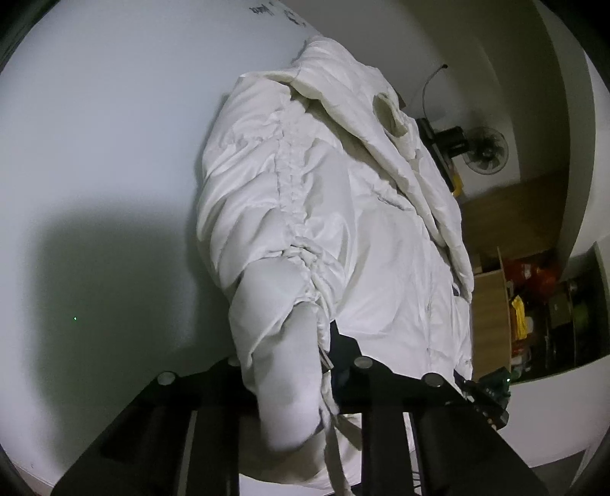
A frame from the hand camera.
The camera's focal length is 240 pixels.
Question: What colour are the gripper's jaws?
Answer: Black.

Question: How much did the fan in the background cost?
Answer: The photo can't tell me that.

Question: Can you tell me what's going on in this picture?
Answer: A black gripper is at or holding the edge of a puffy white garment that lies against a pale surface, with a fan and some shelves of items in the background.

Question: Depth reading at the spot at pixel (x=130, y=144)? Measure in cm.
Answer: 8.6 centimeters.

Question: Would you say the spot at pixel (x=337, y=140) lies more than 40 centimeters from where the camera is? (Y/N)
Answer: N.

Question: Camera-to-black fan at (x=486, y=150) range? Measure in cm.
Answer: 122.5 centimeters.

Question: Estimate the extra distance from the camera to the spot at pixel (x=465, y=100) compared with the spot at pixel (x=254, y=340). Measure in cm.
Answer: 111.4 centimeters.

